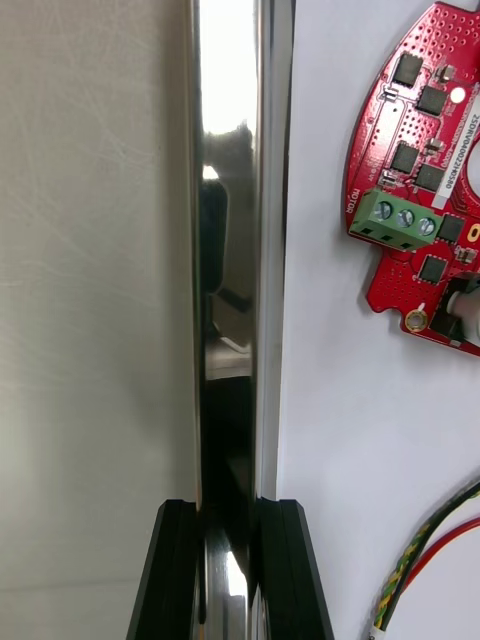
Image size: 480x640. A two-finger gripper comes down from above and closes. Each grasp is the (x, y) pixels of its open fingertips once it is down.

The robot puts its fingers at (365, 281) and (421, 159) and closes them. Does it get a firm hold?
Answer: Yes

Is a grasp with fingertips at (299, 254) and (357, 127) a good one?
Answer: No

